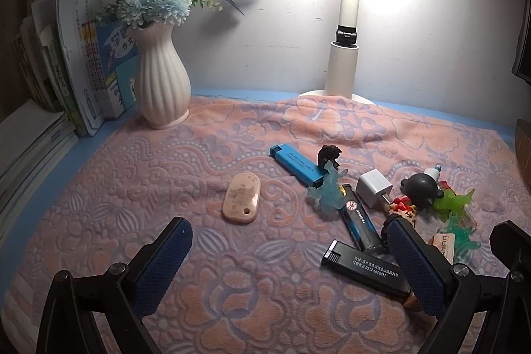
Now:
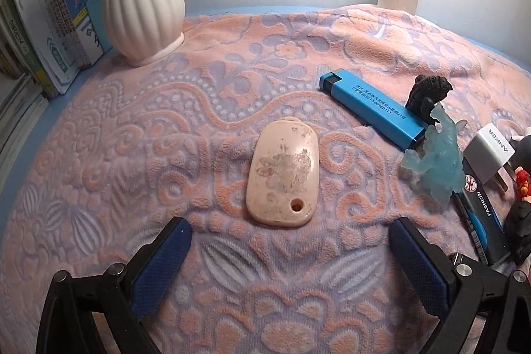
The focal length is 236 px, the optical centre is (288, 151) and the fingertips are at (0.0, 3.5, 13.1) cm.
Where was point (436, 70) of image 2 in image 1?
[351, 139]
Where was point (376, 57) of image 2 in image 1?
[310, 134]
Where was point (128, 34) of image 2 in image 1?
[154, 108]
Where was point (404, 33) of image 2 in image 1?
[335, 114]
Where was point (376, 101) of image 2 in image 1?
[298, 162]
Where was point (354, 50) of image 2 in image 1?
[296, 130]
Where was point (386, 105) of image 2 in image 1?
[304, 164]
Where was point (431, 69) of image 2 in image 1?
[346, 138]
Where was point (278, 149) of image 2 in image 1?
[240, 186]
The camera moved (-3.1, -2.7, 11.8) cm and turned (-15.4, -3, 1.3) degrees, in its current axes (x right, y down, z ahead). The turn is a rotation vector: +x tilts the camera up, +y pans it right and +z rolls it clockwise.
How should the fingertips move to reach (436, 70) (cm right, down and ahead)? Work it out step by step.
Match in image 1: (351, 139)
Lens distortion: too large to triangulate
Estimated depth ~ 16.9 cm
Right of the camera ~ 13.2 cm
Down from the camera ~ -7.1 cm
Offset = (right, down, depth) - fingertips = (13.2, -7.1, 16.9) - (0.0, 3.5, 13.1) = (13.2, -10.6, 3.8) cm
Between the fingers? no
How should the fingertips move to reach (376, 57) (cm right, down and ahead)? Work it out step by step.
Match in image 1: (310, 134)
Lens distortion: too large to triangulate
Estimated depth ~ 18.1 cm
Right of the camera ~ 7.6 cm
Down from the camera ~ -8.1 cm
Offset = (right, down, depth) - fingertips = (7.6, -8.1, 18.1) - (0.0, 3.5, 13.1) = (7.6, -11.6, 5.0) cm
Between the fingers? no
